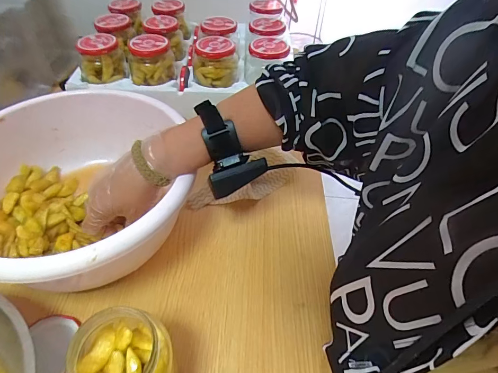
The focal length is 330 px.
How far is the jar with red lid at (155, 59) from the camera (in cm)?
59.9
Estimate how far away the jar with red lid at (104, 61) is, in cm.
60.1
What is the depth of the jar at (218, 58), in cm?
59.8
